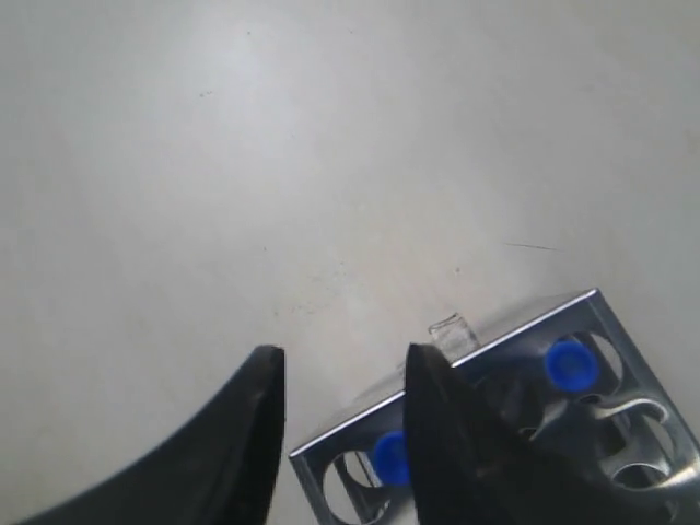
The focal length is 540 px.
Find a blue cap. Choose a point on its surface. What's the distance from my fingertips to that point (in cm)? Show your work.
Where the fingertips would meet: pixel (345, 383), depth ≈ 12.0 cm
Blue cap: pixel (570, 360), depth ≈ 13.0 cm
Forward = object depth − fingertip depth = 13.0 − 12.0 = 1.0 cm
Right of the fingertips ≈ 5.4 cm
Down from the fingertips ≈ -0.3 cm
Distance = √(forward² + right² + down²) = √(1.0² + 5.4² + (-0.3)²) = 5.5 cm
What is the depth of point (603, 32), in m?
0.27
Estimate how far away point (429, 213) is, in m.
0.27
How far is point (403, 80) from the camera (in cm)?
28.0
